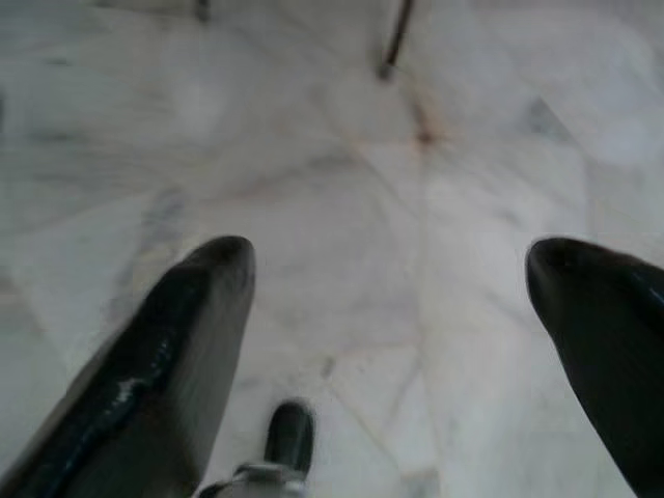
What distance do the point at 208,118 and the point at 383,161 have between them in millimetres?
357

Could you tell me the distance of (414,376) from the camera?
0.680m

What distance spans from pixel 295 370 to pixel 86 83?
27.90 inches

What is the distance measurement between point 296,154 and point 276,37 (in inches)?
10.23

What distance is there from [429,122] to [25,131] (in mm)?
803

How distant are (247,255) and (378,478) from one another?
0.650m

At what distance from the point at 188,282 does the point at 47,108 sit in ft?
3.236

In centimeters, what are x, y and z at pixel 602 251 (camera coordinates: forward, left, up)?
(7.9, -5.1, -0.2)

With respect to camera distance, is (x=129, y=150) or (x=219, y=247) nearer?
(x=219, y=247)

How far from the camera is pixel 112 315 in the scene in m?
0.742

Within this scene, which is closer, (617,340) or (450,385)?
(617,340)

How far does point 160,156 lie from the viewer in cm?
82.6

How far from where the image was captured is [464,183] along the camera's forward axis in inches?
31.93

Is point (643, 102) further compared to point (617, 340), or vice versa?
point (643, 102)

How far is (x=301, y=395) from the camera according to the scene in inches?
26.00

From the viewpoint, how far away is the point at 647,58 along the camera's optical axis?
0.883 metres

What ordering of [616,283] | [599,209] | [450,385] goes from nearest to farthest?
[616,283], [450,385], [599,209]

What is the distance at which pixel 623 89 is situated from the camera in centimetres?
86.5

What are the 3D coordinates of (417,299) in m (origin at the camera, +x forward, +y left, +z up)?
(0.726, -0.149, -0.101)

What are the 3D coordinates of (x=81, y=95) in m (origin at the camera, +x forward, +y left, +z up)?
(0.848, 0.504, 0.291)

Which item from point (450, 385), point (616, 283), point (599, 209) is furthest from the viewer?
point (599, 209)

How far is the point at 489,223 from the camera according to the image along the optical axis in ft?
2.607

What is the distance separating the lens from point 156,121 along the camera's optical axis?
83.7 cm
